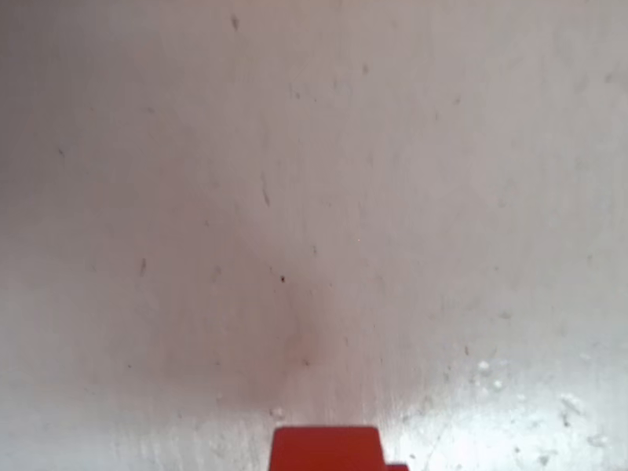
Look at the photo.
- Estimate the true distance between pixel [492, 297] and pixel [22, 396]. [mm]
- 119 mm
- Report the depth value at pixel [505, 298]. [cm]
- 13 cm
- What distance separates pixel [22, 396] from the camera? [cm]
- 14 cm
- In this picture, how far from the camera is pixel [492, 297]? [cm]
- 13 cm
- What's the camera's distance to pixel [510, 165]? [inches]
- 5 in
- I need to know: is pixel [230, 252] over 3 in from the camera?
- yes
